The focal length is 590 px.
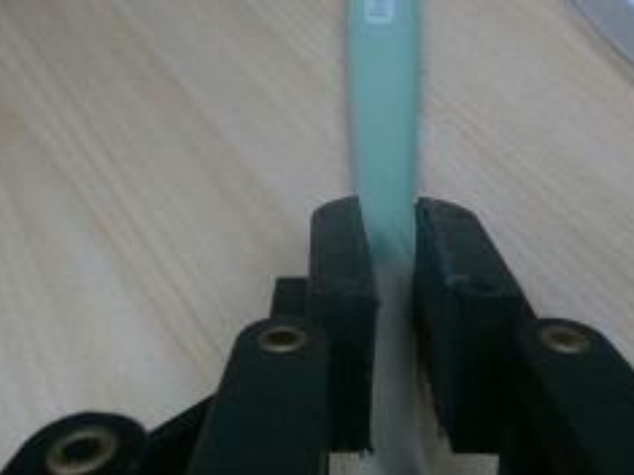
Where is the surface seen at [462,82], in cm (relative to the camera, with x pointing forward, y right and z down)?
(13.5, 3.4, -3.6)

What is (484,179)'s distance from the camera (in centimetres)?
12.3

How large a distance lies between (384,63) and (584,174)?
4.8 centimetres

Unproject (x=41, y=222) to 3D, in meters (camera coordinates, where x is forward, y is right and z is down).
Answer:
(0.128, -0.059, -0.003)

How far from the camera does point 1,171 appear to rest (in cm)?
13.4

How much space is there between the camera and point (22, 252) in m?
0.125

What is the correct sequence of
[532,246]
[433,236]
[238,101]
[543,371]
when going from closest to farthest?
[543,371], [433,236], [532,246], [238,101]

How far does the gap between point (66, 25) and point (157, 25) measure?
2.5cm

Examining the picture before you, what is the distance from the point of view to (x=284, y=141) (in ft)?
0.432

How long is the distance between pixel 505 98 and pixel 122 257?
0.091m

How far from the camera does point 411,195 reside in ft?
0.329

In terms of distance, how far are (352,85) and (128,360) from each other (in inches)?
2.73

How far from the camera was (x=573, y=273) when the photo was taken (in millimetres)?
112

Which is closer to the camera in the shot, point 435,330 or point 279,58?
point 435,330

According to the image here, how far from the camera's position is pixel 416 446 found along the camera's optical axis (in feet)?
0.278

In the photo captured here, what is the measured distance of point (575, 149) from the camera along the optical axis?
4.90 inches

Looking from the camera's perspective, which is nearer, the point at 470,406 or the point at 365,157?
the point at 470,406

